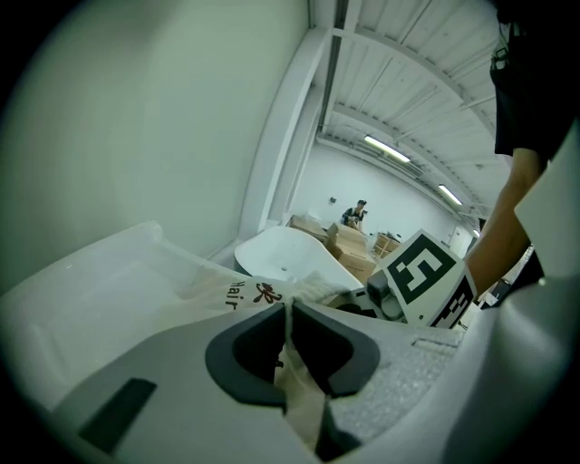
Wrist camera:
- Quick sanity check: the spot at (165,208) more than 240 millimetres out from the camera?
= Yes
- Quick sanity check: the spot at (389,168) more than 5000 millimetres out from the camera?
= No
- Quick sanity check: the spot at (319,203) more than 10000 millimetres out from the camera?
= No
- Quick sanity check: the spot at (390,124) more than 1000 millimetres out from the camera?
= Yes
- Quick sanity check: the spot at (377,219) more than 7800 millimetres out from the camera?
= No
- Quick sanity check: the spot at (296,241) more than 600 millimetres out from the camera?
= Yes
